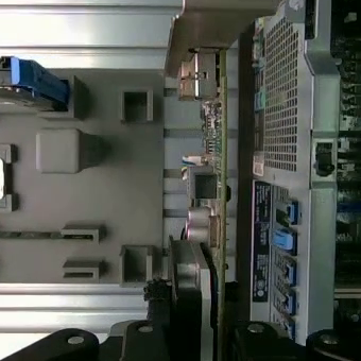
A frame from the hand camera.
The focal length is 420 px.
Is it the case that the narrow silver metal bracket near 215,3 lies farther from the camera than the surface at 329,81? No.
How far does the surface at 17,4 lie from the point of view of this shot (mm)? 397 mm.
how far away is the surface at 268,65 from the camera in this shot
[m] 0.348 m.
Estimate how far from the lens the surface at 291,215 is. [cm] 27.4 cm.
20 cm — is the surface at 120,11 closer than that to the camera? No.
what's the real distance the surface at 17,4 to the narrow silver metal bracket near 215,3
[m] 0.360 m.
